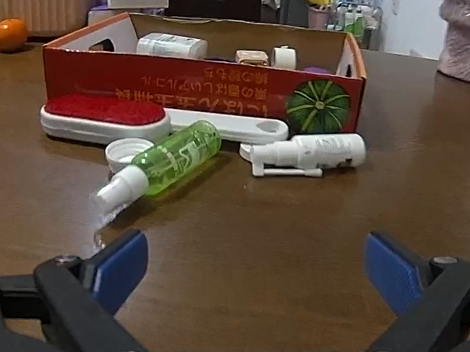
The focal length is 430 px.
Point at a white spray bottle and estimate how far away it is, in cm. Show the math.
Location: (310, 155)
Edge pixels: (302, 135), (303, 175)
Span in pixels = √((303 − 302)² + (175 − 135)²) = 40 px
True span ≈ 3.2 cm
Depth = focal length × true span / span in pixels = 430 × 3.2 / 40 = 34.4 cm
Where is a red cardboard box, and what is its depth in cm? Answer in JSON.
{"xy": [199, 88], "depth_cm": 39.2}
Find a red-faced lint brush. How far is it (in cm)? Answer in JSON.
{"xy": [106, 117], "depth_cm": 35.5}
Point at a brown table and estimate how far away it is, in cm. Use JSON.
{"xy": [461, 181], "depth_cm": 35.9}
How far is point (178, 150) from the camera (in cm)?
31.4
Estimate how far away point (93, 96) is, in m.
0.393
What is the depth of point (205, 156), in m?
0.338
